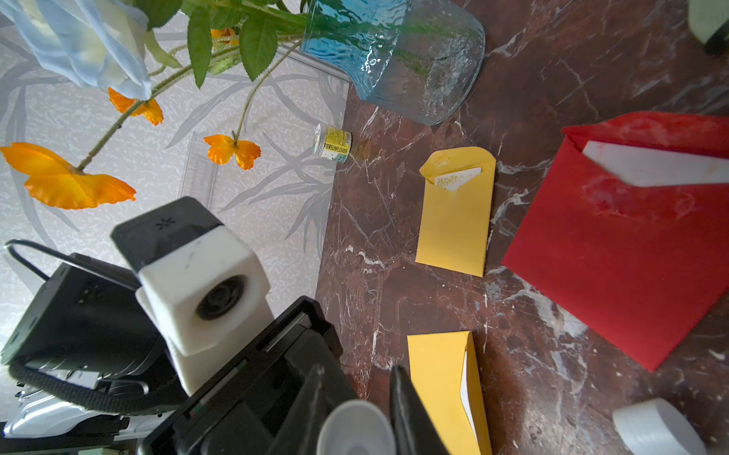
Input: Left or right: which way does the white card travel to reach the yellow envelope at (453, 229) in this shot?
Output: Left.
Input: Right or left — which way should the gripper go to back away from the red envelope at (616, 267)?
Output: Left.
Input: In the photo, which way is toward the white card for the gripper, vertically speaking?
Output: Up.
Input: Which way, closer to the camera or farther from it, must the white card be carried to arrive at the yellow envelope at (453, 229)?
Output: Farther.
Input: Okay, so there's the red envelope at (616, 267). Is the yellow envelope at (453, 229) farther from the camera than that, or closer?
Output: Farther.
Input: For the red envelope at (616, 267) to reach the white card, which vertical direction in the image does it need to move?
Output: Up.
